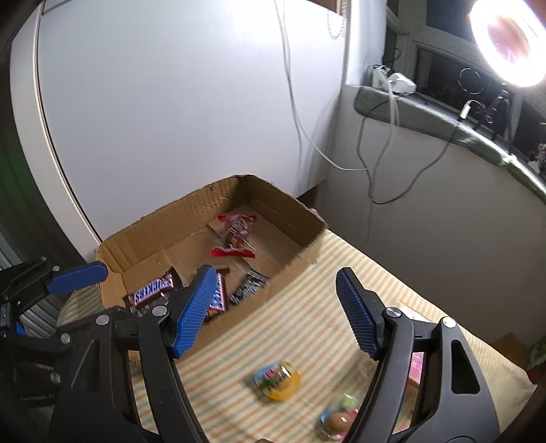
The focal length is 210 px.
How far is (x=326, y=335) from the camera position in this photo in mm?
200

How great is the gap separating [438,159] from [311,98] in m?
0.337

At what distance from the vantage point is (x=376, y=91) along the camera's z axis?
41.2cm

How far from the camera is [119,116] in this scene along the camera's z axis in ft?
0.603

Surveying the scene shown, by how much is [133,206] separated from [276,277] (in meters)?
0.232

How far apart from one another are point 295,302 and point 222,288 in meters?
0.086

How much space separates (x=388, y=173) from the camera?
49.5 cm

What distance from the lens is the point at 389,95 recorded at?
1.284ft

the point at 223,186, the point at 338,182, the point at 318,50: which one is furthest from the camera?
the point at 338,182

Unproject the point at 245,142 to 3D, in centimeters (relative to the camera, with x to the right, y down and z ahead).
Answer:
(-5.2, -13.1, 36.4)

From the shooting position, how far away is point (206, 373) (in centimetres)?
16.1

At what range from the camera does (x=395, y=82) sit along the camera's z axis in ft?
1.303

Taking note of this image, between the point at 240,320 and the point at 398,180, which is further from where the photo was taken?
the point at 398,180

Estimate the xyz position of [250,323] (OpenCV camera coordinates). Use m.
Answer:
(-0.026, 0.120, 0.210)

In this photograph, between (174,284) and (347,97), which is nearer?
(174,284)

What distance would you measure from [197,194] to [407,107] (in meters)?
0.488

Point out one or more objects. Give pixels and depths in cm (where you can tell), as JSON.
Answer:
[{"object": "striped cloth", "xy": [307, 306], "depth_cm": 22.8}, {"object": "round yellow snack cup", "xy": [278, 379], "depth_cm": 15.2}, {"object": "smaller round candy", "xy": [337, 421]}]

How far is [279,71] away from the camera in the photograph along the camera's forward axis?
1.054 ft
